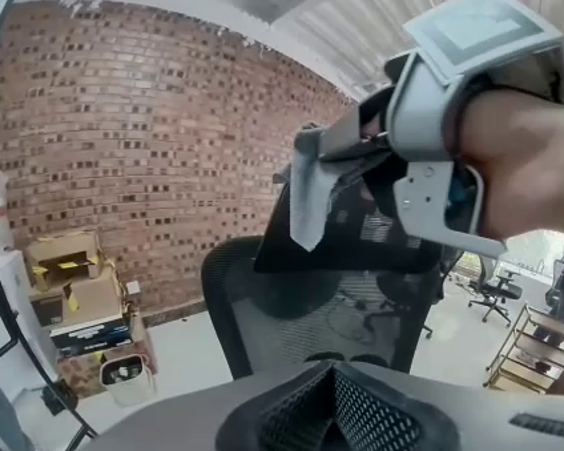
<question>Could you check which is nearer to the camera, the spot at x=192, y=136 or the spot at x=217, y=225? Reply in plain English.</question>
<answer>It looks like the spot at x=192, y=136 is nearer.</answer>
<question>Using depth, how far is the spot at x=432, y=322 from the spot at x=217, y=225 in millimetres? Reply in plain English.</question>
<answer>It's about 1842 mm.</answer>
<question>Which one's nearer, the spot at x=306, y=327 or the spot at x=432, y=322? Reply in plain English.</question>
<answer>Pretty sure it's the spot at x=306, y=327.</answer>
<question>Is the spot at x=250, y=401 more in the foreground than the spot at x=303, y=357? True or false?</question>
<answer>true</answer>
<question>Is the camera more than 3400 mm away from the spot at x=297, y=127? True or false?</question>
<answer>false</answer>
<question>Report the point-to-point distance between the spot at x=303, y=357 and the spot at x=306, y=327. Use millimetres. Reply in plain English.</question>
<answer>Straight line: 54 mm.</answer>
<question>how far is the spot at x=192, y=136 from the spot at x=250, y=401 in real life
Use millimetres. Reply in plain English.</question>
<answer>1381 mm or so.</answer>
